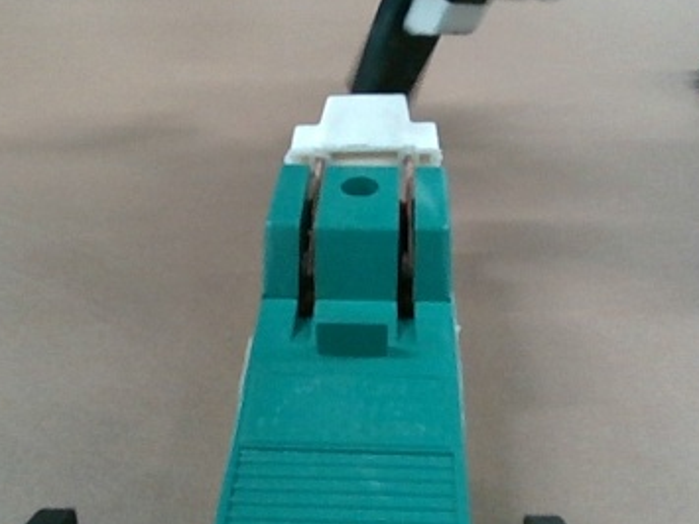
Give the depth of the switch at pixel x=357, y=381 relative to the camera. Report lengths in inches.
5.9 inches.

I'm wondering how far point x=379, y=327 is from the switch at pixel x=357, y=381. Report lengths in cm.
I'd say 1.2 centimetres.

